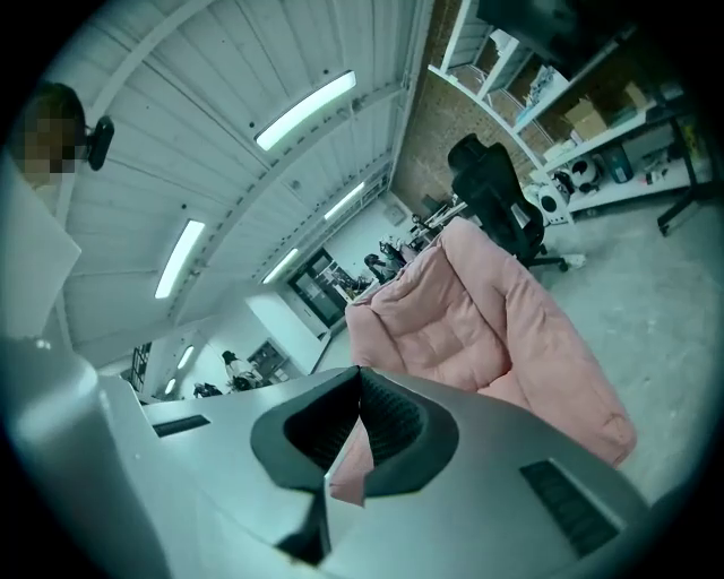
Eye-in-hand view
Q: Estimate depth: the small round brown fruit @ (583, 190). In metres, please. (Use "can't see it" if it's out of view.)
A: can't see it
Q: Point (227, 210) or point (322, 321): which one is nearer the camera?
A: Point (227, 210)
Q: Find an armchair. Give the pixel, then the depth in metres. (Use "can't see it" if it's out of view.)
A: (474, 317), 0.48 m
